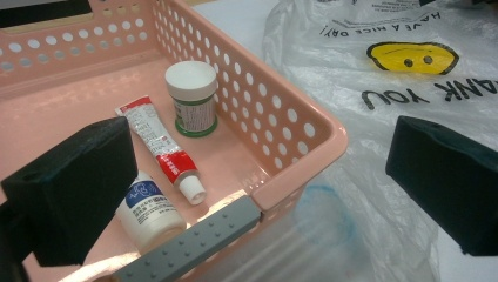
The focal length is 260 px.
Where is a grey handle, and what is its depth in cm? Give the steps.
Location: (194, 243)
Endpoints: (182, 234), (200, 263)
Apparent size = sqrt((200 - 182)^2 + (263 - 234)^2) = 34 px
Actual size: about 1.2 cm
Depth = focal length * actual size / apparent size = 260 * 1.2 / 34 = 9.2 cm
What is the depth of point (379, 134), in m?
0.246
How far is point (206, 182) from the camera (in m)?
0.201
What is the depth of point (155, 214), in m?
0.149
